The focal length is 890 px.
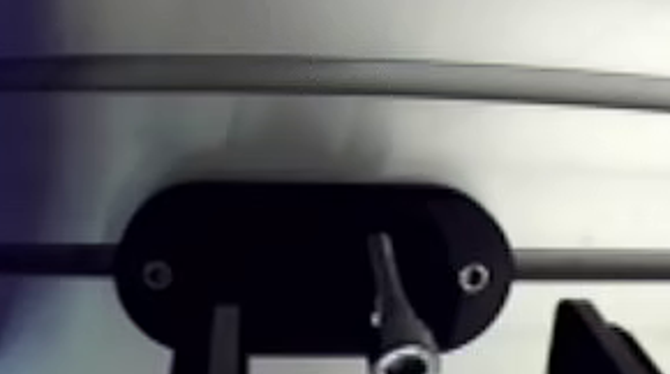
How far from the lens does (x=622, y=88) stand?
0.783 ft

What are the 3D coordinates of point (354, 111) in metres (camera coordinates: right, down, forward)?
(0.005, -0.019, 0.228)

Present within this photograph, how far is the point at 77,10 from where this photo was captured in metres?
0.214

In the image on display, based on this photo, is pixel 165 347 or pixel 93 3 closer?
pixel 93 3

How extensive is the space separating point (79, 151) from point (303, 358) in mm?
83

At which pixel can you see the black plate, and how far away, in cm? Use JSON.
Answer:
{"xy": [246, 264], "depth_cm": 22.3}

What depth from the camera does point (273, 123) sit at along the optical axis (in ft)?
0.744

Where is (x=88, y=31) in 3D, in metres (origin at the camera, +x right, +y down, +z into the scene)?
(-0.061, -0.040, 0.215)

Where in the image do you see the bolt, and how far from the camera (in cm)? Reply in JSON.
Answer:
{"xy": [391, 315], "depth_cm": 19.5}

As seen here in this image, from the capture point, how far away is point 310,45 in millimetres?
222

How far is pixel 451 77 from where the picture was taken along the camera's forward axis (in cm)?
23.2

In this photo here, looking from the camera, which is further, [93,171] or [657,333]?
[657,333]

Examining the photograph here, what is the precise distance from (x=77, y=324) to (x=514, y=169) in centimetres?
12.6

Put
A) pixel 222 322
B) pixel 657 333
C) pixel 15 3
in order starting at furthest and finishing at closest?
pixel 657 333
pixel 15 3
pixel 222 322

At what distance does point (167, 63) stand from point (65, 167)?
0.124ft

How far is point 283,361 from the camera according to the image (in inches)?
9.49

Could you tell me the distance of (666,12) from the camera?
9.04 inches

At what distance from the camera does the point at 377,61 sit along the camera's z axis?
22.8cm

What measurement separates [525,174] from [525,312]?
0.040 m
